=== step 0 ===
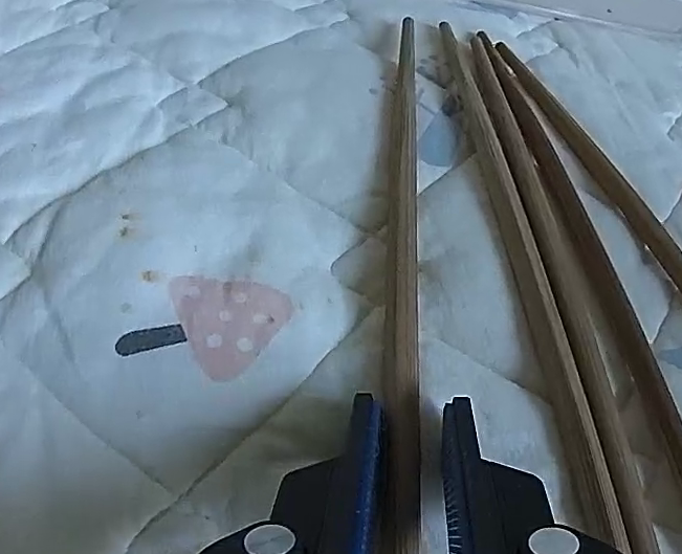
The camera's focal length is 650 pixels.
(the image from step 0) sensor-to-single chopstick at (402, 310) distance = 144mm
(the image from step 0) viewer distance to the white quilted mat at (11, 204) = 145mm
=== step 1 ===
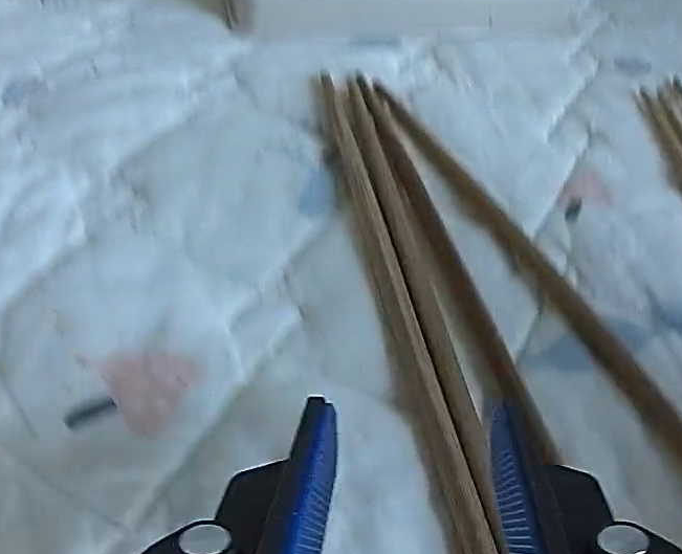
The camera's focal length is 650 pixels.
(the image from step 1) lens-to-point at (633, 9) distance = 372mm
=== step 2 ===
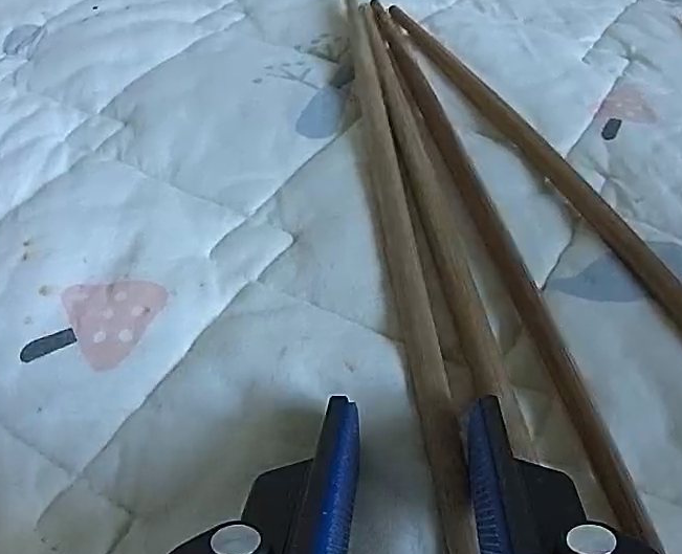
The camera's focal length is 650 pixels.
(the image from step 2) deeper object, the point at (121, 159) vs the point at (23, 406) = the point at (121, 159)
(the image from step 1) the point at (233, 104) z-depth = 253mm
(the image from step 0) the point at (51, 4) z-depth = 207mm
